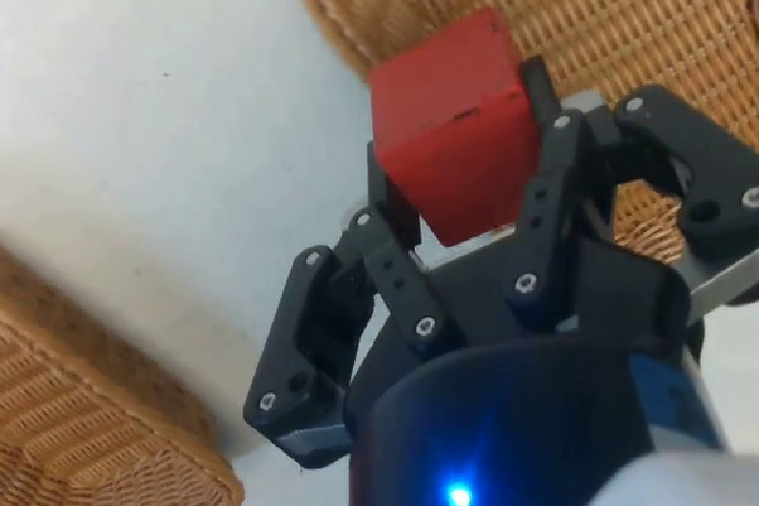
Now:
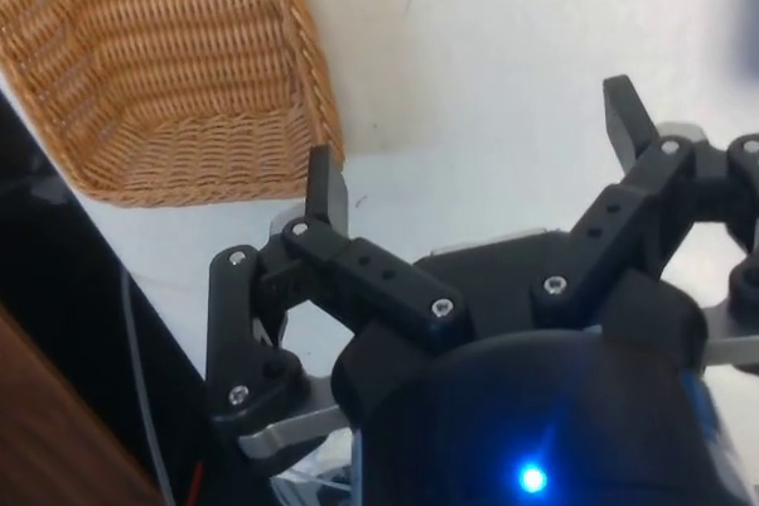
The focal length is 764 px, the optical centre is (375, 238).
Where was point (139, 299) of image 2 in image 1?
out of view
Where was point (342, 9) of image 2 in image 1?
[194, 356]
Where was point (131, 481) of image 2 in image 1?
out of view
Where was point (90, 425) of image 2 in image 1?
out of view
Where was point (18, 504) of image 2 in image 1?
out of view
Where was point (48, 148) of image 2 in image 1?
out of view
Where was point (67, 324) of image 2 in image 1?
out of view
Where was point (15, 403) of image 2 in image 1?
out of view
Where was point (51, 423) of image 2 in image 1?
out of view
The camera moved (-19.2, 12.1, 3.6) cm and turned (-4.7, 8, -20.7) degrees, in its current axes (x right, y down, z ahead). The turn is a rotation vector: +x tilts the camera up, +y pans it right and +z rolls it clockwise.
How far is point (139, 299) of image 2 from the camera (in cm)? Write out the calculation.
In image 1: out of view, so can't triangulate
Depth by eye: about 72.5 cm
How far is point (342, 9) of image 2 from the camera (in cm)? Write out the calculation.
In image 1: (194, 356)
Lens distortion: small
Without the rotation = (194, 356) rotated by (4.7, -8, 20.7) degrees = (60, 204)
Disparity in x = 60 - 342 = -282 px
Pixels from centre = 60 - 375 = -315 px
Depth = (focal length * move right - pixels from centre * move ahead) / disparity = (764 * (-19.2) - (-315) * 3.6) / (-282) = (-14668.8 - (-1134)) / (-282) = -13534.8 / (-282) = 48.0 cm
